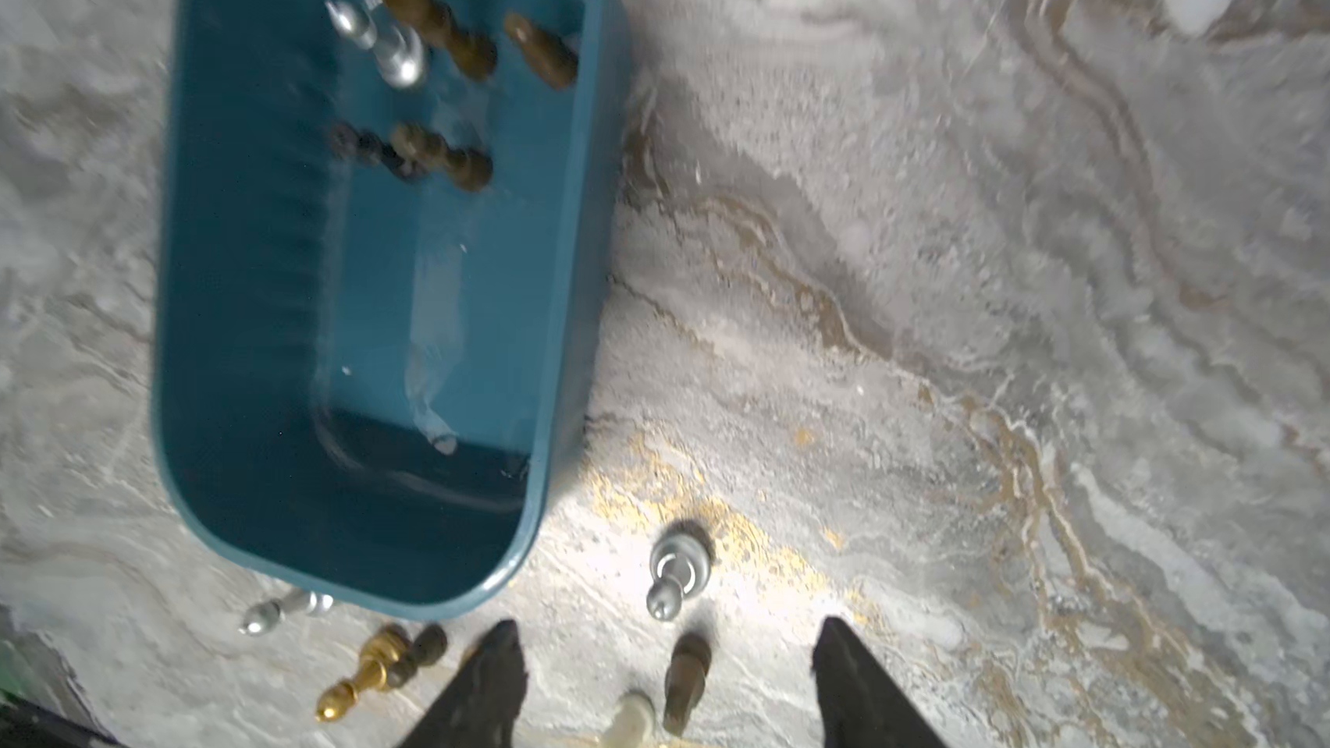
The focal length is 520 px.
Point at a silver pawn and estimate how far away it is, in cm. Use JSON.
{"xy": [677, 559], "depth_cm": 20.8}
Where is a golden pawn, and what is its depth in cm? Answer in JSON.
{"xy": [386, 643], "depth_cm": 24.5}
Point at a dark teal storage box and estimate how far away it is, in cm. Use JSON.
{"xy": [376, 328], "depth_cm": 24.6}
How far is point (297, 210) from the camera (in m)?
0.234
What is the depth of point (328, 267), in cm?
24.9
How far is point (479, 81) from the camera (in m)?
0.230
